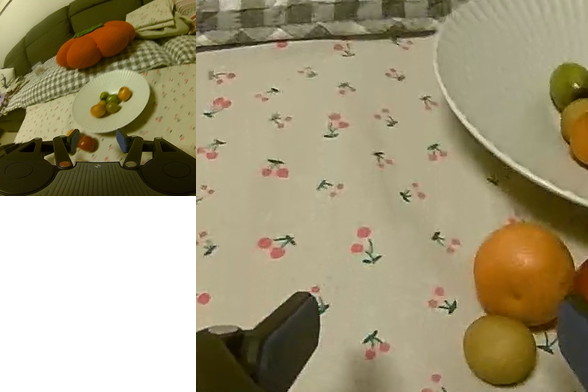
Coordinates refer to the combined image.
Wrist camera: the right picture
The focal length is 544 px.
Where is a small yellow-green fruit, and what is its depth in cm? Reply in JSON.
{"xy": [499, 350], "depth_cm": 19.3}
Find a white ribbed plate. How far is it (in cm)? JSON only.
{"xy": [505, 37], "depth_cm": 33.0}
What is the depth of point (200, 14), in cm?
31.6
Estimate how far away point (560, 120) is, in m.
0.311
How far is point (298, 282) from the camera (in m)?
0.227
